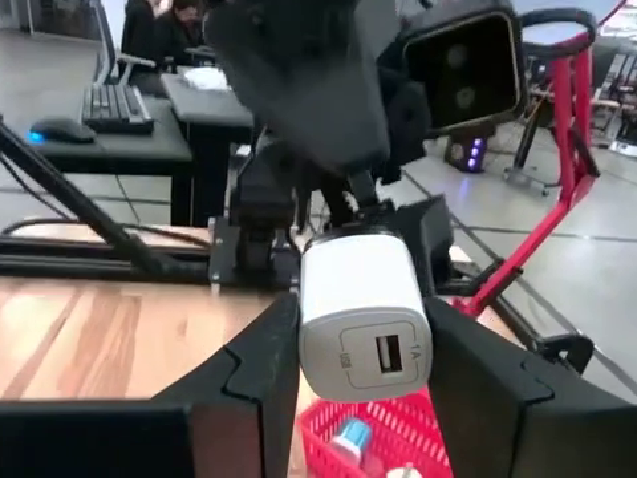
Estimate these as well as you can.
Does the spot at (205,217) fall at a range of less than 60 cm from the camera?

no

The white charger block at (360,312) nearer to the lens than the red basket at (360,432)?

yes

How far does the camera sit from the spot at (514,260)?

49 cm

Which object has the greater depth, the spot at (560,284) or the spot at (424,244)?

the spot at (560,284)

Depth-wise, the spot at (530,199) or the spot at (447,373): which comes first?

the spot at (447,373)

camera to the spot at (31,250) distance pls

58 cm

How much distance lies between the spot at (424,244) and the white charger block at (360,312), point to point?

7 cm

